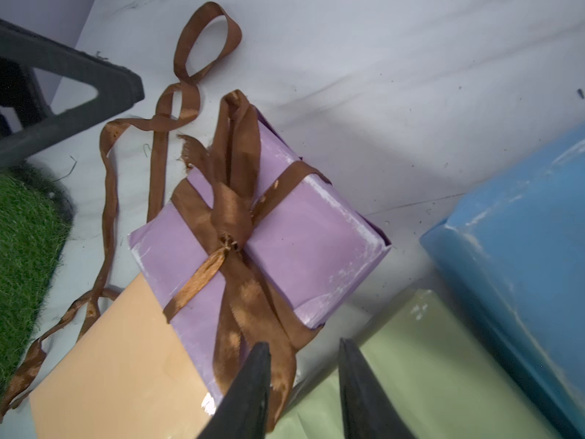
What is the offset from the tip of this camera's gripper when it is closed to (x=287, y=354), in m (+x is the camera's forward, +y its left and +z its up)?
(0.038, 0.007, -0.019)

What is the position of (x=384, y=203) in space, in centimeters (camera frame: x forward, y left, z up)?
(20.5, -7.8, 1.3)

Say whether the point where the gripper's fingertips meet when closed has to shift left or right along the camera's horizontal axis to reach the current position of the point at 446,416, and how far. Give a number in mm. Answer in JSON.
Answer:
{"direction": "right", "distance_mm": 71}

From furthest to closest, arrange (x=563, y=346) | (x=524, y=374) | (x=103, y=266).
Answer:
(x=103, y=266), (x=524, y=374), (x=563, y=346)

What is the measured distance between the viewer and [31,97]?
15.4 cm

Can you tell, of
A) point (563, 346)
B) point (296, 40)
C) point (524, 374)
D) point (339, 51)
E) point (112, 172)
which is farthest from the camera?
point (112, 172)

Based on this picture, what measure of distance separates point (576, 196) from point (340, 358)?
4.67 inches

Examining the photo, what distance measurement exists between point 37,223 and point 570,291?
20.64 inches

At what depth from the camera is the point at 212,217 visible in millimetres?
146

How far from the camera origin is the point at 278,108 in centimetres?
25.9

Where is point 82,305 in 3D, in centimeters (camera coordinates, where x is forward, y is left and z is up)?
(31.5, 25.9, -9.9)

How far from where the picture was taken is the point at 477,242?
0.112 metres

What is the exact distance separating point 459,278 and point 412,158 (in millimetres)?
105

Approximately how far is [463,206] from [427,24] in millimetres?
184

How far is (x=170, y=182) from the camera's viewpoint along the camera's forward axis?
29.7 centimetres

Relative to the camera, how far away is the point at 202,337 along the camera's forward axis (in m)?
0.156

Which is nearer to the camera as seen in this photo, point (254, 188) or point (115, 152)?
point (254, 188)

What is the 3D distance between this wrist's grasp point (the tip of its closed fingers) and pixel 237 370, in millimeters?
61

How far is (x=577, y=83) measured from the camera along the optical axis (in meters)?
0.169

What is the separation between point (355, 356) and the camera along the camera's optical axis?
0.083 meters

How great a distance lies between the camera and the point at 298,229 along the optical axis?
14.5 cm

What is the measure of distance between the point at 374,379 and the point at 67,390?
10.31 inches

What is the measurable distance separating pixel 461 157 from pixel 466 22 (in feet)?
0.377

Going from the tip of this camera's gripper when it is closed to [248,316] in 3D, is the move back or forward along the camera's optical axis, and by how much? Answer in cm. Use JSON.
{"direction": "forward", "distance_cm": 4.5}

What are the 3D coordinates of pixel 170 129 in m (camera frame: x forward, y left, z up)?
(0.301, 0.146, 0.102)

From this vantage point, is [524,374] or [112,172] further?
[112,172]

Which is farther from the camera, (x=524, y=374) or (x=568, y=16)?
(x=568, y=16)
